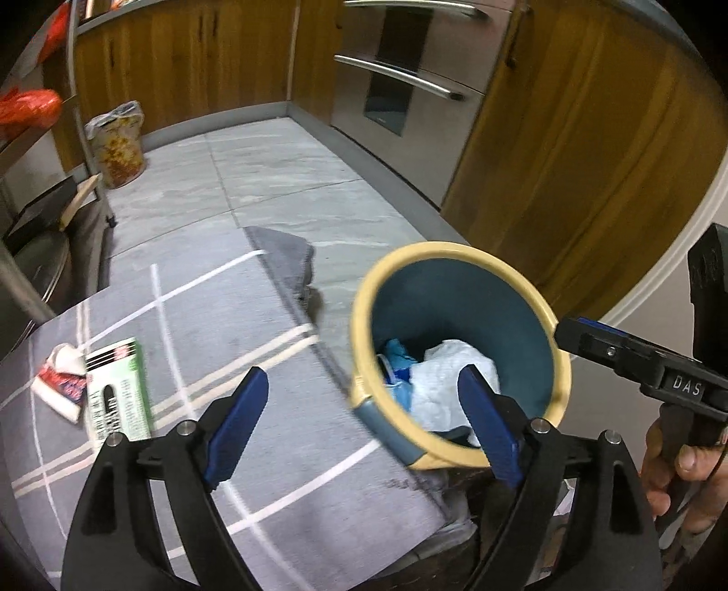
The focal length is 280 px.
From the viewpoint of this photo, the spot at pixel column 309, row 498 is 176 mm away.
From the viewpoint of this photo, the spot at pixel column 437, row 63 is 441 mm away.
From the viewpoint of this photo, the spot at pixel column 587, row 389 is 329 mm away.
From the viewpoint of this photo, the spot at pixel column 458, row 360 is 335 mm away.
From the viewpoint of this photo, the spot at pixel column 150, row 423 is 177 mm away.
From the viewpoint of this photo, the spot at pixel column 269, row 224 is 687 mm away.
